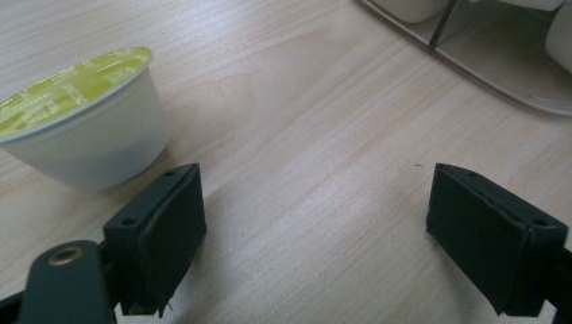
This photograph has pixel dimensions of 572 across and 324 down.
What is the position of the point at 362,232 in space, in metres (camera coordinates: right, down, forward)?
(0.026, 0.024, 0.101)

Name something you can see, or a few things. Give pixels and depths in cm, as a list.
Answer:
- green foil lid [78, 87]: 9.0 cm

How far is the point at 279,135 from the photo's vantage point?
0.120 metres

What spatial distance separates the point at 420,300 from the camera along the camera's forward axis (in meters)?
0.091

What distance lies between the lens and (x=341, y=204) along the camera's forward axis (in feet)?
0.348

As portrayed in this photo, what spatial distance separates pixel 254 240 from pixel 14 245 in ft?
0.269

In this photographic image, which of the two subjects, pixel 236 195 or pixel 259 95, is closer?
pixel 236 195

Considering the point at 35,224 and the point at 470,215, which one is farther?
the point at 35,224

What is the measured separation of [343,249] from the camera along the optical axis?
0.099 m

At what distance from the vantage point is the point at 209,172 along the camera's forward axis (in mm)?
113

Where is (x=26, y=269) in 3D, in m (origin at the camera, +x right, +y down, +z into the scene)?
(-0.086, 0.035, 0.096)

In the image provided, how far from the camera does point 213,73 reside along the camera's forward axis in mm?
137

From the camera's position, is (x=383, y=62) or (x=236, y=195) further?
(x=383, y=62)

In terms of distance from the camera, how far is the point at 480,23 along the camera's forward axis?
0.151 metres

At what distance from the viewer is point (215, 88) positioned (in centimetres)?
13.3

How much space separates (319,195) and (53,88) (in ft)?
0.307

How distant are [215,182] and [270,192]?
21mm

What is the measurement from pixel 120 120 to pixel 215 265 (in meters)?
0.054
